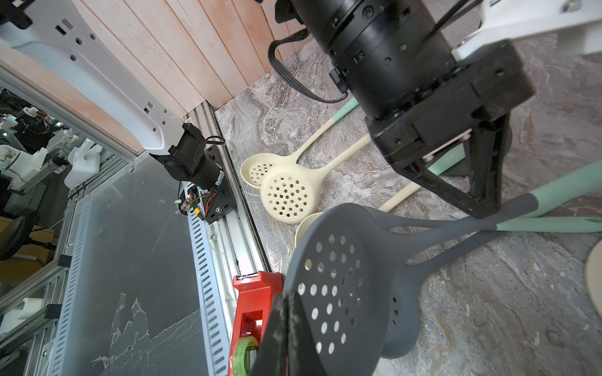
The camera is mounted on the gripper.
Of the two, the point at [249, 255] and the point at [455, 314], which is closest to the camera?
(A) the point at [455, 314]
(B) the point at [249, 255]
A

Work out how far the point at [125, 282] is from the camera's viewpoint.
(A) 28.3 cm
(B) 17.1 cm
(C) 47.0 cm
C

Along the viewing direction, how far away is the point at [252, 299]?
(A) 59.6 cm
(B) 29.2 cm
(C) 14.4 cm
B

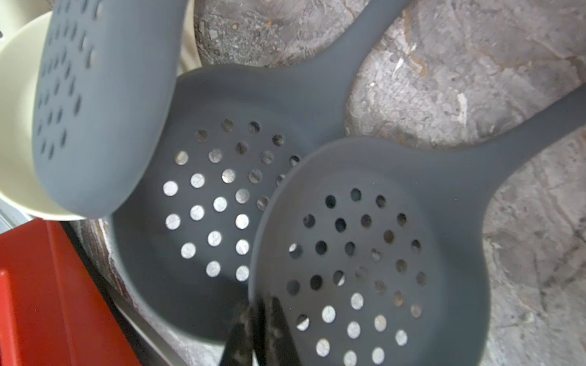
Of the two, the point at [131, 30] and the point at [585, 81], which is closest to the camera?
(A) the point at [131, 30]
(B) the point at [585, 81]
A

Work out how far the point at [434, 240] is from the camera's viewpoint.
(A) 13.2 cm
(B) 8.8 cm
A

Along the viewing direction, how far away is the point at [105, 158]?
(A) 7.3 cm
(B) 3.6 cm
A

